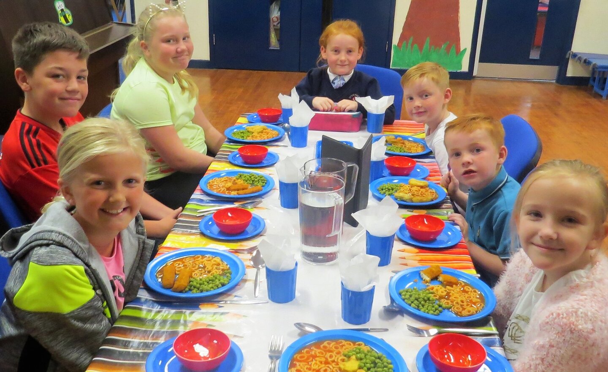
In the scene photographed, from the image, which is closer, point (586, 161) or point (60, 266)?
point (60, 266)

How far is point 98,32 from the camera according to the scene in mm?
3789

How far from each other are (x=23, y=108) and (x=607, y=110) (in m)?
5.45

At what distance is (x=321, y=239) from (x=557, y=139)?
3.88 meters

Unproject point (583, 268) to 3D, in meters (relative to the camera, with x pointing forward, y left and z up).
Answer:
(1.15, -0.63, -0.18)

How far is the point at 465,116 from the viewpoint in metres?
1.82

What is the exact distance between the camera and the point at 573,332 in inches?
39.9

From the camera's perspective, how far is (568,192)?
112 centimetres

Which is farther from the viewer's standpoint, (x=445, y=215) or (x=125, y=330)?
(x=445, y=215)

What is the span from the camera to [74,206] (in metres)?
1.28

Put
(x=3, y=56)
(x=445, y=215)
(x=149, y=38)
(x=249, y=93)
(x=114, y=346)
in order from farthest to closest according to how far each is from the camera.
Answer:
(x=249, y=93)
(x=3, y=56)
(x=149, y=38)
(x=445, y=215)
(x=114, y=346)

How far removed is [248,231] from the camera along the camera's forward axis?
144cm

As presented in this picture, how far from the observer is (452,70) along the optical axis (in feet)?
20.4

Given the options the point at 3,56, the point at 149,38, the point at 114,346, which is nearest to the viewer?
the point at 114,346

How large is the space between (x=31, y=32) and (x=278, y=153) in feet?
3.10

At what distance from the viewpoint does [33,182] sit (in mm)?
1540

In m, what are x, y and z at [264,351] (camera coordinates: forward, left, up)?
(0.98, 0.08, -0.32)

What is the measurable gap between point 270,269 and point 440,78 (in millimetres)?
1549

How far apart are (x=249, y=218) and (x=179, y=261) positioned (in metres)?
0.25

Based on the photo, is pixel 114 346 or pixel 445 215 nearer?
pixel 114 346

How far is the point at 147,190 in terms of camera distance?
2.26m

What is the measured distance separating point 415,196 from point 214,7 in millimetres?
5224

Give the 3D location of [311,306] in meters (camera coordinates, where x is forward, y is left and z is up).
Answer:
(1.13, -0.02, -0.26)
